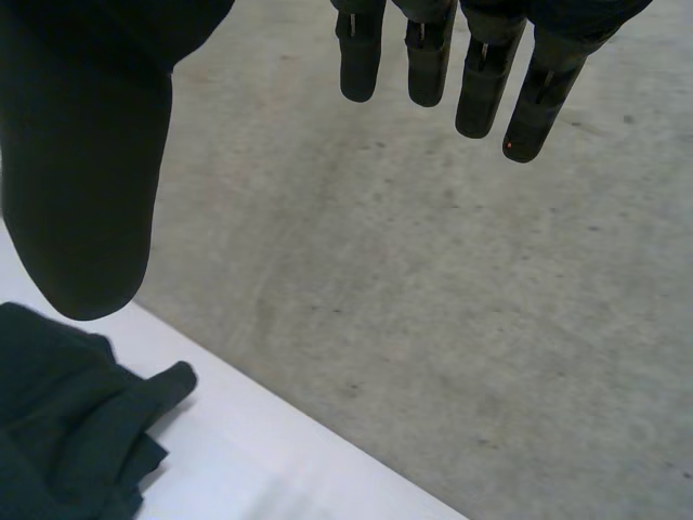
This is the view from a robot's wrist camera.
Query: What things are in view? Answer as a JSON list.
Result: ["black robotic hand", "dark cloth", "white surface", "grey floor"]
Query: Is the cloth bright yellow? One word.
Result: No
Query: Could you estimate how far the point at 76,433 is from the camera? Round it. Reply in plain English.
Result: I'd estimate 37 centimeters.
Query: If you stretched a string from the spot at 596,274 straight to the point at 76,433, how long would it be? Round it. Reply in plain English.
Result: Roughly 63 centimeters.
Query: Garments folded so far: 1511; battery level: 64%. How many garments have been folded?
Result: So far, 1511 garments have been folded.
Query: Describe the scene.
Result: A black robotic hand reaches in from the top of the view, with its thumb at the left and four fingers to the right. Below it, a crumpled dark cloth lies on a white surface at the lower left. The rest of the view is a mottled grey floor.
